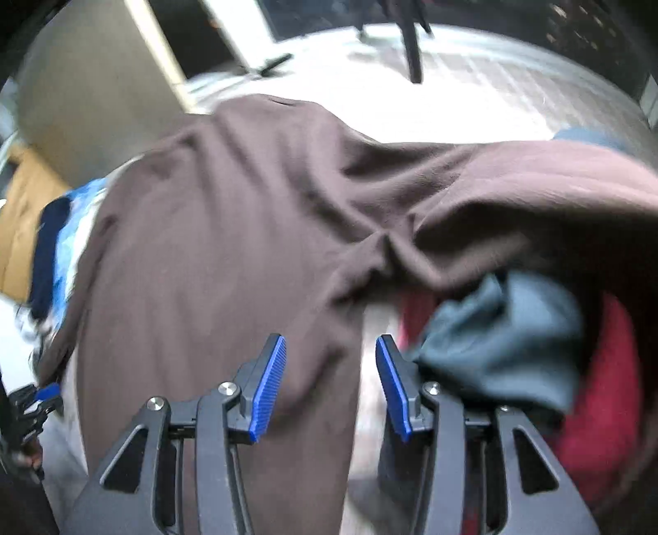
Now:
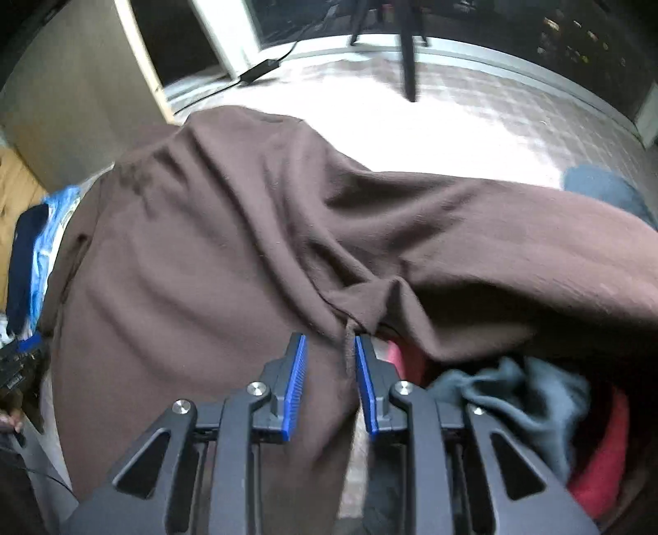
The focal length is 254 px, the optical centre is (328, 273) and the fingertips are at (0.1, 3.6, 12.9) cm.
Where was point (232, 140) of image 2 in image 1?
[254, 123]
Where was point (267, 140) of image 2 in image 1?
[287, 121]
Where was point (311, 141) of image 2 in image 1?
[326, 120]
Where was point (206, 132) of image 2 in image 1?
[230, 117]
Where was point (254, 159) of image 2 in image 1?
[275, 138]
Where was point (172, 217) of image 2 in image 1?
[194, 197]
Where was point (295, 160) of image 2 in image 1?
[313, 136]
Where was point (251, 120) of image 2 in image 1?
[272, 104]
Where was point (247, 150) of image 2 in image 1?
[268, 130]
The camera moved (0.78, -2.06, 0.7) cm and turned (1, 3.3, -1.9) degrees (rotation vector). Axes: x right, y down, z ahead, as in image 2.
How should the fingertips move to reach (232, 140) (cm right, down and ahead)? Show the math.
Match in image 1: (254, 123)
Lens distortion: too large to triangulate
Estimated depth: about 17.4 cm
Right of the camera: about -7.8 cm
Down from the camera: about -10.8 cm
Offset = (right, down, depth) - fingertips = (-7.8, -10.8, 17.4) - (0.1, 3.6, 12.9) = (-7.9, -14.4, 4.5) cm
If I closed now, would that point be between the fingertips? no
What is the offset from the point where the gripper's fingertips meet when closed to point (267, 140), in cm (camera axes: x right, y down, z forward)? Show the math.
Match in image 1: (287, 121)
Lens distortion: too large to triangulate
Estimated depth: about 17.6 cm
Right of the camera: about -4.8 cm
Down from the camera: about -10.5 cm
Offset = (right, down, depth) - fingertips = (-4.8, -10.5, 17.6) - (0.1, 3.6, 12.9) = (-4.9, -14.1, 4.7) cm
If I closed now, would that point be between the fingertips? no
